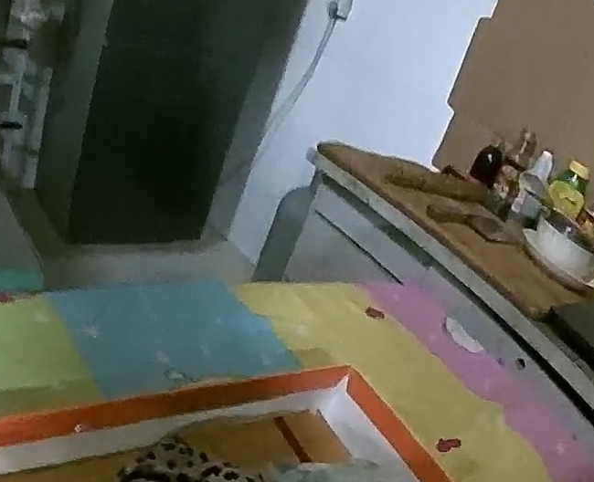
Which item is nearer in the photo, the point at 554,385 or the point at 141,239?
the point at 554,385

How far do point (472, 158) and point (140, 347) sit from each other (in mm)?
1382

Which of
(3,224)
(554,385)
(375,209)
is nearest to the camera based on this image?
(554,385)

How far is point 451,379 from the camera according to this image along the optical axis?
40.3 cm

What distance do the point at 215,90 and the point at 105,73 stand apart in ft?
1.42

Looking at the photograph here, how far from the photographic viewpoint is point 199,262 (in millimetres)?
2189

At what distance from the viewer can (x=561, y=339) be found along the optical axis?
809 mm

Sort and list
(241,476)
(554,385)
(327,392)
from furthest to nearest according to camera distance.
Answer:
(554,385) > (327,392) > (241,476)

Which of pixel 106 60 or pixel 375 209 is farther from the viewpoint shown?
pixel 106 60

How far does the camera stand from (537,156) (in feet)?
4.46

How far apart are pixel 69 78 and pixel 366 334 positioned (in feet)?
5.62

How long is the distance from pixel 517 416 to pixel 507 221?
38.51 inches

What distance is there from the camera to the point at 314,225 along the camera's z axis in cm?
125.1

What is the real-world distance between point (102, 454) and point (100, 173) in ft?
5.72

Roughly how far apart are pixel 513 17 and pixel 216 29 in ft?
3.13

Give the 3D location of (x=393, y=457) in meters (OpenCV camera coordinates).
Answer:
(0.053, 0.108, 0.271)

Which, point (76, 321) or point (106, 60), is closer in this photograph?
point (76, 321)

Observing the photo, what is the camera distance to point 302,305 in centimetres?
41.2

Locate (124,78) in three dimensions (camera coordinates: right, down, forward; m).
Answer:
(-0.519, -0.545, 1.700)

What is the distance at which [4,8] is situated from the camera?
1696 mm

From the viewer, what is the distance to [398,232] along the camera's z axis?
41.69 inches

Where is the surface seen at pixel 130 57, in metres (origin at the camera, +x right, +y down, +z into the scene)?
(-0.491, -0.606, 1.670)

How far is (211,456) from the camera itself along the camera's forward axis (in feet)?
0.79
